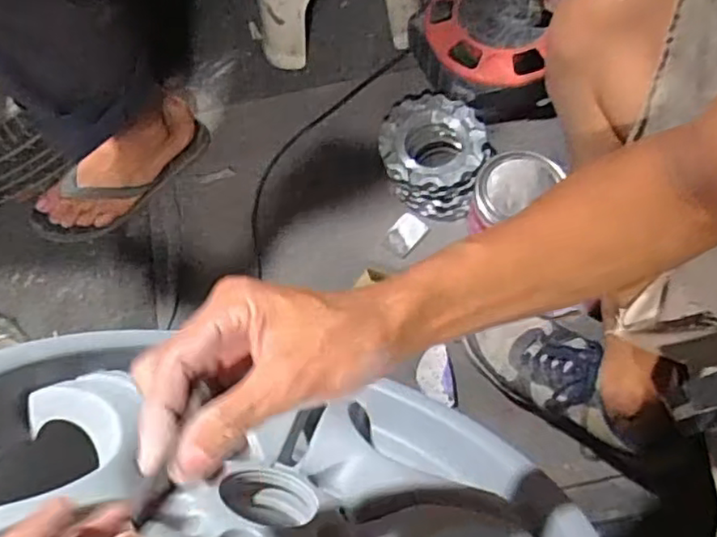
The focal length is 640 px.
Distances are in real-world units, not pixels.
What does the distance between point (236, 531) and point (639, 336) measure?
355mm

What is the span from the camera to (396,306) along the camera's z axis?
1.086ft

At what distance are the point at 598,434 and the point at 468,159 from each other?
355 millimetres

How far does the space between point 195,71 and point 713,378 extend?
77.7cm

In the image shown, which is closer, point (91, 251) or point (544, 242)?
point (544, 242)

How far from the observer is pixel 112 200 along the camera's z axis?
0.840 metres

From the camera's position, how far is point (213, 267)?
2.823 feet

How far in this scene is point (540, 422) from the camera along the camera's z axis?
0.727 meters

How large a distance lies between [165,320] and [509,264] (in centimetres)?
56.3

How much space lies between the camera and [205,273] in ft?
2.803

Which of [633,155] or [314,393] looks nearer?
[314,393]

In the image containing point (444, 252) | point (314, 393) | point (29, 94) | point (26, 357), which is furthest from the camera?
point (29, 94)

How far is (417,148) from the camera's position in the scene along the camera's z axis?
0.854m

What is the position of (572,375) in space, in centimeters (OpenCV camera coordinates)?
(21.8, 10.9, 65.5)

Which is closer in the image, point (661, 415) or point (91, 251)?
point (661, 415)

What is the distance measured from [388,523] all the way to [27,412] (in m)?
0.284

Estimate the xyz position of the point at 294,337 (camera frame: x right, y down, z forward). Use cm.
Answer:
(-3.0, 3.3, 30.7)

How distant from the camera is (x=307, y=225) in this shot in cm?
81.8

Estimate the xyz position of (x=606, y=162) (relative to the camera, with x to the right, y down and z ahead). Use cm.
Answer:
(15.4, -6.6, 39.9)

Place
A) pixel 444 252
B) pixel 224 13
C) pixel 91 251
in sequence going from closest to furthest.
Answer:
1. pixel 444 252
2. pixel 91 251
3. pixel 224 13

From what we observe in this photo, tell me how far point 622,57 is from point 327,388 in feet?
1.088

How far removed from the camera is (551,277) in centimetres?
37.5

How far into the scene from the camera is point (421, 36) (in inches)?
35.12
